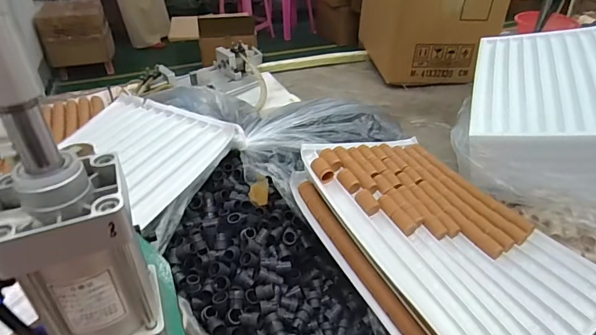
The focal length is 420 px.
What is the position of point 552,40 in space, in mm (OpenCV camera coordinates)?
(592, -294, 921)

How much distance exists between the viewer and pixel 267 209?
0.692m

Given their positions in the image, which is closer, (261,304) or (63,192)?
(63,192)

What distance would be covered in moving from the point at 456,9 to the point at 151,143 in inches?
34.33

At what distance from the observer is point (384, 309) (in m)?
0.549

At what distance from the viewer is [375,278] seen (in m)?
0.565

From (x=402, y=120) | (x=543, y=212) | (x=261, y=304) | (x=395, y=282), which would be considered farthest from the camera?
(x=402, y=120)

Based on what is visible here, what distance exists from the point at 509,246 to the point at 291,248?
0.334 m

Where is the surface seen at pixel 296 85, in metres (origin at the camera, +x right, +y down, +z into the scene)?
(-0.001, -0.254, 1.292)

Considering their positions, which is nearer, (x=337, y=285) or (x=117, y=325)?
(x=117, y=325)

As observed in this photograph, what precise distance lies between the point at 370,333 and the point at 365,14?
1160 millimetres

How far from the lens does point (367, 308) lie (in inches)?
22.15

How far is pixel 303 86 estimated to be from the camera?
1290mm

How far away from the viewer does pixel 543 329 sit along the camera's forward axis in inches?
20.31

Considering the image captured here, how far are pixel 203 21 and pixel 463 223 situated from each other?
252.8 cm

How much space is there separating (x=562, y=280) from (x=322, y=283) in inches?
13.78

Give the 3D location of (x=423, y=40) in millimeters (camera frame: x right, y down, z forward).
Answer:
(359, -360, 1153)

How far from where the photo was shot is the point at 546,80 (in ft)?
2.609

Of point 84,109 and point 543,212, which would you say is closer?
point 543,212

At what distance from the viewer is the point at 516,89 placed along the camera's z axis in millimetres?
806

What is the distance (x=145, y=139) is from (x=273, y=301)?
0.360m

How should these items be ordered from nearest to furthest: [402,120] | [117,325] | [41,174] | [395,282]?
[41,174]
[117,325]
[395,282]
[402,120]

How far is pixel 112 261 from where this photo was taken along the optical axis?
28.7cm
